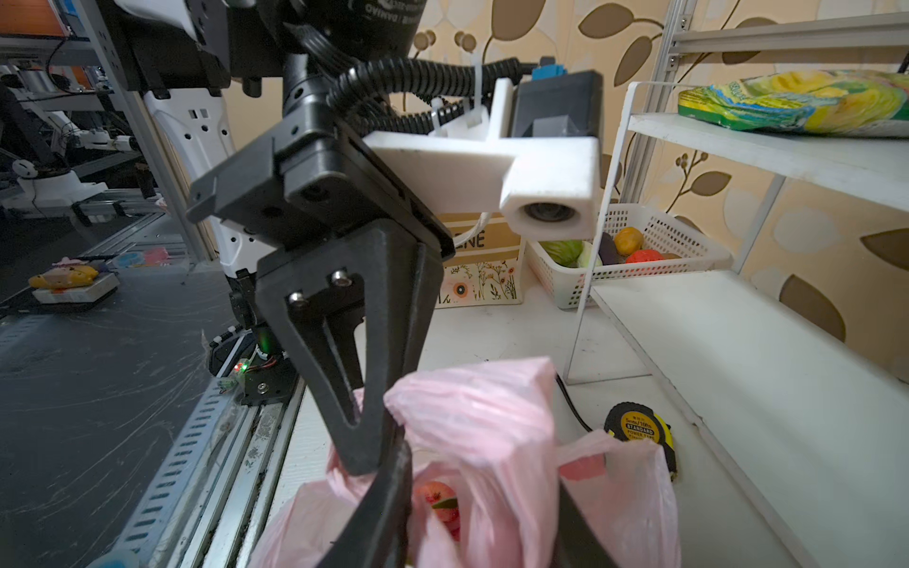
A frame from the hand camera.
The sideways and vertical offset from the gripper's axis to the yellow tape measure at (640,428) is 204 millimetres right and 226 millimetres down.
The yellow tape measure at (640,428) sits 360 millimetres from the gripper's fingertips.
